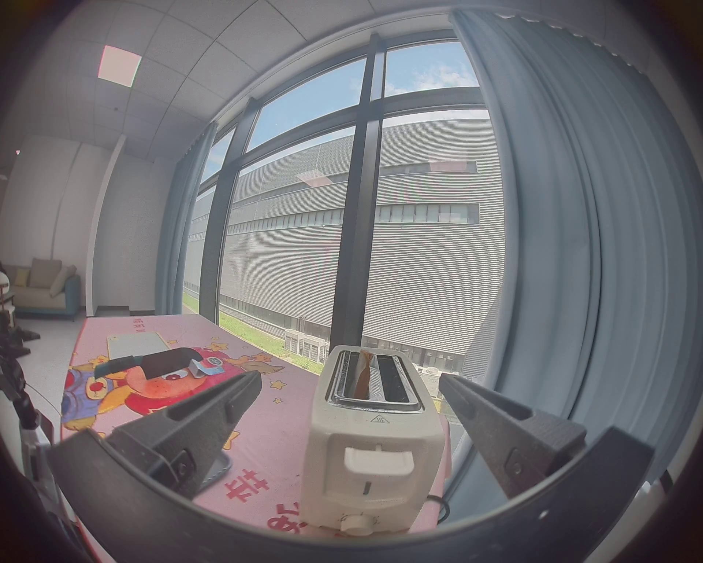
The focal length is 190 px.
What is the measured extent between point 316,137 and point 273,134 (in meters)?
0.605

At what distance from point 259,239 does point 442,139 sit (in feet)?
4.106

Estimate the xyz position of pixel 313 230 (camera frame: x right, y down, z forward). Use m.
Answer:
(-0.202, -0.276, 1.002)

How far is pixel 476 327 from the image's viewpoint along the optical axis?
25.12 inches

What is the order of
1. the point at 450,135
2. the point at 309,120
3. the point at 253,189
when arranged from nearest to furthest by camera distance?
1. the point at 450,135
2. the point at 309,120
3. the point at 253,189

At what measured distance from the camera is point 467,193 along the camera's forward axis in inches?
26.00

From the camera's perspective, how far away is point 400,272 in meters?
0.791

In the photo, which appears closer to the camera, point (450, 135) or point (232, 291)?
point (450, 135)

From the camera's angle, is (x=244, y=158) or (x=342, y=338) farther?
(x=244, y=158)

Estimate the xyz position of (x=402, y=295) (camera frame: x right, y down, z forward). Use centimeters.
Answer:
(21.9, 6.4, 78.2)

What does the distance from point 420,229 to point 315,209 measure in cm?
57.7

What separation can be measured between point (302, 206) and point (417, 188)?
649 millimetres

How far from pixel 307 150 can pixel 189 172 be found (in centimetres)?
178.8

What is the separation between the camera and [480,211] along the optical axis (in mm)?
637

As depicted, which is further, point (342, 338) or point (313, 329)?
point (313, 329)

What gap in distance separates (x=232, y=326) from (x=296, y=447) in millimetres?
1478

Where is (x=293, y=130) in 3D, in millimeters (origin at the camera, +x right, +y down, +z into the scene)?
(-392, -1034, 1063)

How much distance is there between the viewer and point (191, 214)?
1.687m

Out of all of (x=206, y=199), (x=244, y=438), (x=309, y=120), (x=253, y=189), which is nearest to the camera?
(x=244, y=438)

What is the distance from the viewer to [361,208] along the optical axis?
789mm

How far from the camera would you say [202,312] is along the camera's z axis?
4.724 ft

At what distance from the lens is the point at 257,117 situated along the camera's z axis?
1507 mm

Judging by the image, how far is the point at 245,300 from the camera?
1.313 meters
